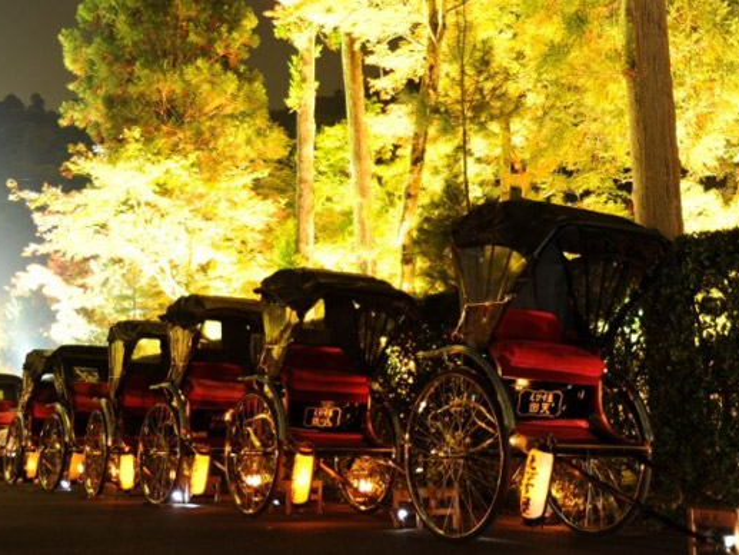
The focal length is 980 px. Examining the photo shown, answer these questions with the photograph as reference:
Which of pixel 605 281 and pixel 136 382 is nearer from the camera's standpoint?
pixel 605 281

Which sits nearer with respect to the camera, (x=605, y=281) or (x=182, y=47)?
(x=605, y=281)

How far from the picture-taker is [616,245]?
6.63m

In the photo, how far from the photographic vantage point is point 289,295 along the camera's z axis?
839cm

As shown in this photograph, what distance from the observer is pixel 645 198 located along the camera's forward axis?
850cm

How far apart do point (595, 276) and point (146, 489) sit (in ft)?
17.3

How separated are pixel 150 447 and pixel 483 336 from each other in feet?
16.4

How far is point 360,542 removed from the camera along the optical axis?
6309 mm

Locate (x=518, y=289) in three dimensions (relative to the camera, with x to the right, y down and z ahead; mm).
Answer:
(948, 77, 6259)

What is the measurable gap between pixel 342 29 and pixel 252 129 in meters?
9.92

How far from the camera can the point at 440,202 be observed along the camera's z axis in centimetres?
1906

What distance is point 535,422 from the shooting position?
6302mm

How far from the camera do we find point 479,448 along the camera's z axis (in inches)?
241

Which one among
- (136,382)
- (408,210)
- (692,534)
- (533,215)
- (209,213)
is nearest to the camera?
(692,534)

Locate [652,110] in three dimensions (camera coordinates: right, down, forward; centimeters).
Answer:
(247, -145, 856)

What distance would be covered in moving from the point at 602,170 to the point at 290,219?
33.1 ft

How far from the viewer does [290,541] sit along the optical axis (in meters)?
6.31

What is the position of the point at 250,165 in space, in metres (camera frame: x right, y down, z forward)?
(-3.18, -3.01, 26.33)

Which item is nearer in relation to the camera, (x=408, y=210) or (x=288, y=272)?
(x=288, y=272)

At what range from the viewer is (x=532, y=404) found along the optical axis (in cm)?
632

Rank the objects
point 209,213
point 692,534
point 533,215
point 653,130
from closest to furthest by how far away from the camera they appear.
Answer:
point 692,534
point 533,215
point 653,130
point 209,213

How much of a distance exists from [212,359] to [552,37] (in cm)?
999

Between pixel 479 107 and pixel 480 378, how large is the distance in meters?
9.94
